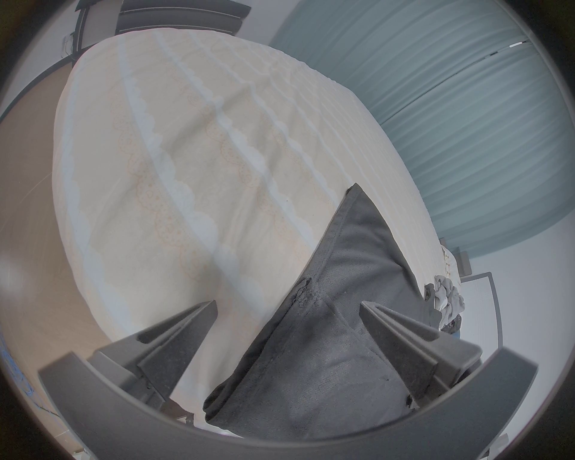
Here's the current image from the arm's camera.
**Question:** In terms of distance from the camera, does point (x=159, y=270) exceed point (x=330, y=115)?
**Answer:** no

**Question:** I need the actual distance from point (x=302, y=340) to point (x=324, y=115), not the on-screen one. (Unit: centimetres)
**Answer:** 38.5

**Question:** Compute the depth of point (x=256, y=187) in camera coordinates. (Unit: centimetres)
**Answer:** 13.3

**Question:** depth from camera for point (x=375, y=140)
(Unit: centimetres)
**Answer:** 51.2

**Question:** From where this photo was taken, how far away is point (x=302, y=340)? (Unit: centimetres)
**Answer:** 10.5

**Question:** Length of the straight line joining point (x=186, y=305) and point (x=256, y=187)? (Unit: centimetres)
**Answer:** 10.5

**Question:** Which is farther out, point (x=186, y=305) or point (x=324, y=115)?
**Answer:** point (x=324, y=115)

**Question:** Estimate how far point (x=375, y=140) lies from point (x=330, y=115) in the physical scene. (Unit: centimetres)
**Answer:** 33.6

